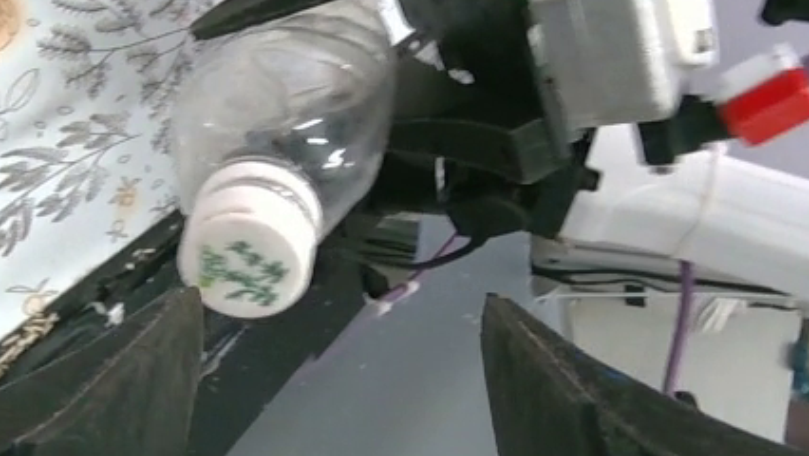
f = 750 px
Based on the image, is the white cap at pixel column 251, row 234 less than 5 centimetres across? yes
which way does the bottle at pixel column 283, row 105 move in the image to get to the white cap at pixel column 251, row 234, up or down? down
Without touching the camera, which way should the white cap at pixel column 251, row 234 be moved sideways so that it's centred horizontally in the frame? right
